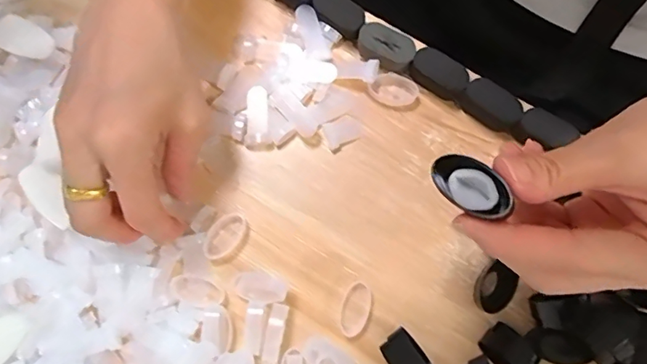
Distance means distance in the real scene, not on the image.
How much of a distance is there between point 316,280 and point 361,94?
12.5 centimetres

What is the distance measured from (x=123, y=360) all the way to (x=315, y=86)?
0.205 metres

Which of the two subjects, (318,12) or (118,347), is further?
(318,12)

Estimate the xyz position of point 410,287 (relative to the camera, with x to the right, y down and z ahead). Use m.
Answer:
(0.054, 0.066, 0.294)

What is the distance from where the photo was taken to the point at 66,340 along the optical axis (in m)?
0.277

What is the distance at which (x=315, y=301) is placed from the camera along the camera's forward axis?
0.291 m

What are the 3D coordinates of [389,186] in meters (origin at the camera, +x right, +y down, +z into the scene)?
(0.043, 0.003, 0.307)

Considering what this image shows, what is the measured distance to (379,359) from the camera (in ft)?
0.924

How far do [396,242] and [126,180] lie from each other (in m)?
0.163

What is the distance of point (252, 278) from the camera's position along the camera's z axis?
289 mm

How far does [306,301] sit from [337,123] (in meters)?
0.115

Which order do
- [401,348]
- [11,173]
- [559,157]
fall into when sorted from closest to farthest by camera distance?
[559,157], [401,348], [11,173]

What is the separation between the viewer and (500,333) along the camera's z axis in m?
0.279

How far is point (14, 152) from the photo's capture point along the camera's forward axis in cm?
30.6

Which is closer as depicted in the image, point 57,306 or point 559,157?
point 559,157

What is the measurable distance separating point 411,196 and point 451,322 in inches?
3.16

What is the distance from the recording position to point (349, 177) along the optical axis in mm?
310

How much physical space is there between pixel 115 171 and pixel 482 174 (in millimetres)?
166

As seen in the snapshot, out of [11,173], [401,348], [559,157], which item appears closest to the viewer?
[559,157]

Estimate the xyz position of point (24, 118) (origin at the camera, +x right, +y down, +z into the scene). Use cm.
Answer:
(-19.4, -4.1, 30.7)

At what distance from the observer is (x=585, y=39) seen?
1.114 ft

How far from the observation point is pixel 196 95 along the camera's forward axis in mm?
255

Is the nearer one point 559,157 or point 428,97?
point 559,157
